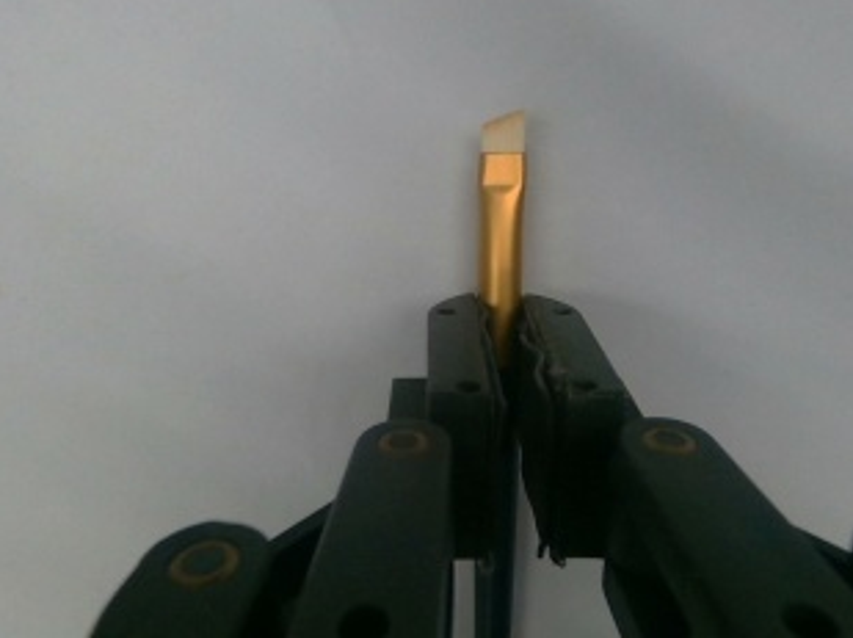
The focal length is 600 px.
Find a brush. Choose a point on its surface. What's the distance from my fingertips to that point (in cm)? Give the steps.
Where the fingertips would meet: pixel (493, 341), depth ≈ 11.2 cm
Brush: pixel (498, 230), depth ≈ 10.0 cm
Ahead = object depth - fingertip depth = 10.0 - 11.2 = -1.2 cm
Right of the fingertips ≈ 0.0 cm
Down from the fingertips ≈ -1.9 cm
Total distance = √(ahead² + right² + down²) = √((-1.2)² + 0.0² + (-1.9)²) = 2.2 cm
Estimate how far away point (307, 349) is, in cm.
11.0
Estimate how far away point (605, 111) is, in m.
0.104
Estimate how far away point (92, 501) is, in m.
0.114
